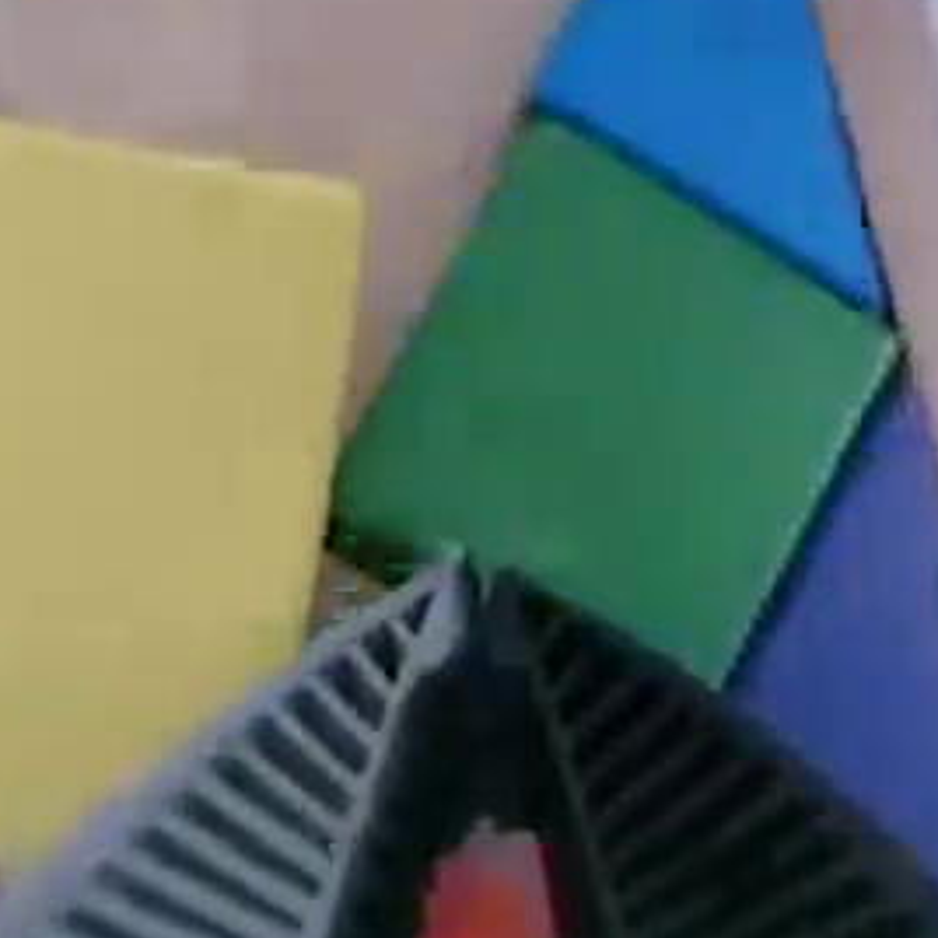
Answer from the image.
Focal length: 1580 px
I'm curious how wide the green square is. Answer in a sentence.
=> To grasp the green square, the gripper must open about 3.5 cm.
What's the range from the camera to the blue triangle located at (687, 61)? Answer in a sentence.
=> The range from the camera to the blue triangle located at (687, 61) is 12.8 cm.
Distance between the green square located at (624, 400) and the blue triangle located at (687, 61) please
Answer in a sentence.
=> The Euclidean distance from the green square located at (624, 400) to the blue triangle located at (687, 61) measures 2.8 cm.
